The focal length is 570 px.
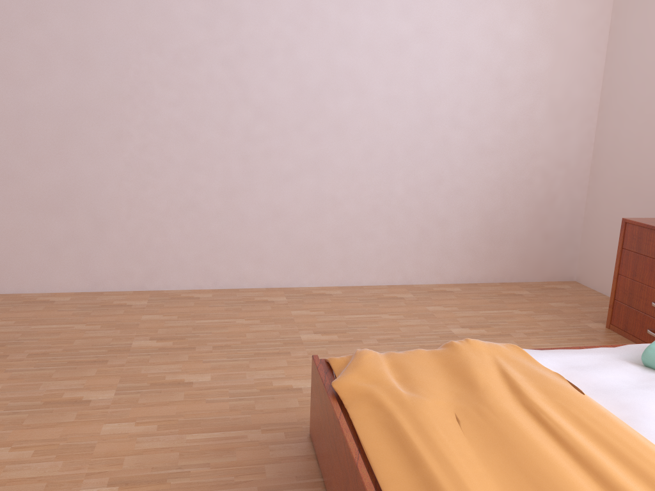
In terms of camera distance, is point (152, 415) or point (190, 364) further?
point (190, 364)

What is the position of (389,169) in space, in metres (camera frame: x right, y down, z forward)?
(0.40, -0.49, 3.64)

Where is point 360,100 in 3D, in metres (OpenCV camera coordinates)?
(0.20, -0.90, 3.51)

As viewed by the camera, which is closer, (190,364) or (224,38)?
(190,364)

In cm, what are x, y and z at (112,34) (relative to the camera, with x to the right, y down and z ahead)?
(-120, -118, 317)

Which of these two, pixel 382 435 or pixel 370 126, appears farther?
pixel 370 126

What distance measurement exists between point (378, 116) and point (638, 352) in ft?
6.88

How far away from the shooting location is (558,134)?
3.81 metres

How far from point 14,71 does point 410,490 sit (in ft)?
10.1

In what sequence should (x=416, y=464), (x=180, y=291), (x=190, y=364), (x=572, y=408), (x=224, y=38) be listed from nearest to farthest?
(x=416, y=464) < (x=572, y=408) < (x=190, y=364) < (x=224, y=38) < (x=180, y=291)

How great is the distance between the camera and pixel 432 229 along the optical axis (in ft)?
12.4

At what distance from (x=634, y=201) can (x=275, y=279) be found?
2.29 metres

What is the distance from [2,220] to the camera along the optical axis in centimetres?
327

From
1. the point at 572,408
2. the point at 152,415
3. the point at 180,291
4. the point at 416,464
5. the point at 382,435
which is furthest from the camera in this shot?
the point at 180,291

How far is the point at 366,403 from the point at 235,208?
2.16m

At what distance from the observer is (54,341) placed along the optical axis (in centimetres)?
271

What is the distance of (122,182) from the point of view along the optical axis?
335 cm

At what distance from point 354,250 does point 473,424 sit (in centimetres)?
230

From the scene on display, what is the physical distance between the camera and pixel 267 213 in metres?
3.55

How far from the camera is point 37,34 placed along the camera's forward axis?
10.2ft

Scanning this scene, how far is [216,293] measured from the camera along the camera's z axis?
352 centimetres

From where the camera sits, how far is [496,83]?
12.0 ft

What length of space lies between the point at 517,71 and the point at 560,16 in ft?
1.44
